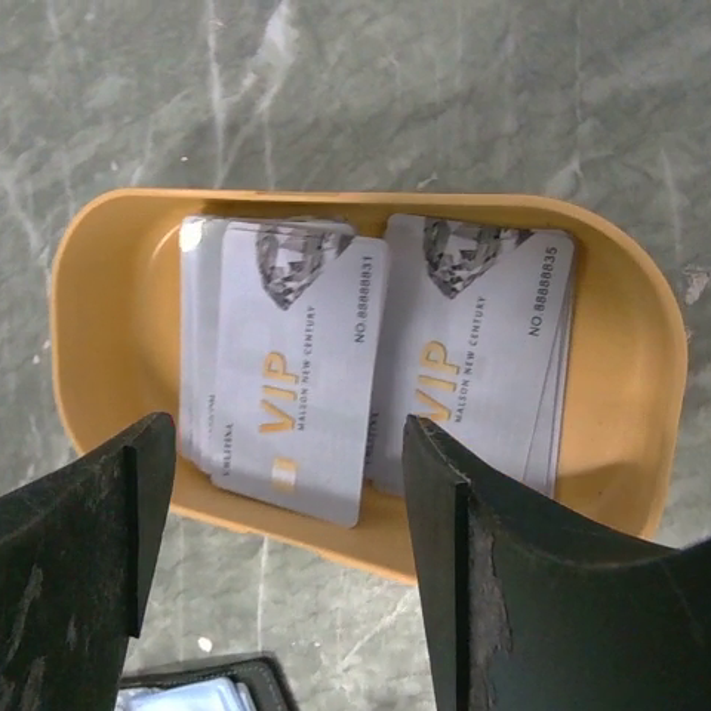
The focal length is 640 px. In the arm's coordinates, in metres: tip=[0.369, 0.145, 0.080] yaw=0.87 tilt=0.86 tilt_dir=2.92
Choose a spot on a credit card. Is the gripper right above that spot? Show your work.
Credit card: at (302, 289)
Going straight down, the gripper lands at: (363, 399)
Offset right in the image ≈ -0.020 m
Offset up in the image ≈ 0.032 m
Image right, in the arm's axes = (cos(yaw), sin(yaw)) = (cos(0.87), sin(0.87)) = (0.645, 0.764)
Image up, in the arm's axes = (-sin(yaw), cos(yaw)) = (-0.764, 0.645)
Move = offset right × image right + offset up × image up = -0.020 × (0.645, 0.764) + 0.032 × (-0.764, 0.645) = (-0.037, 0.005) m
New position = tip + move = (0.369, 0.145) + (-0.037, 0.005) = (0.332, 0.150) m
Length of the move = √((-0.037)² + 0.005²) = 0.037 m
Lined up (within 0.02 m)? 0.037 ≥ 0.02, so no
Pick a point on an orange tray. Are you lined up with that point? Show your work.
Orange tray: at (114, 270)
Going straight down, the gripper lands at: (363, 399)
Offset right in the image ≈ -0.100 m
Offset up in the image ≈ 0.037 m
Image right, in the arm's axes = (cos(yaw), sin(yaw)) = (cos(0.87), sin(0.87)) = (0.645, 0.764)
Image up, in the arm's axes = (-sin(yaw), cos(yaw)) = (-0.764, 0.645)
Move = offset right × image right + offset up × image up = -0.100 × (0.645, 0.764) + 0.037 × (-0.764, 0.645) = (-0.093, -0.053) m
New position = tip + move = (0.369, 0.145) + (-0.093, -0.053) = (0.276, 0.092) m
Length of the move = √((-0.093)² + (-0.053)²) = 0.107 m
Lined up (within 0.02 m)? 0.107 ≥ 0.02, so no
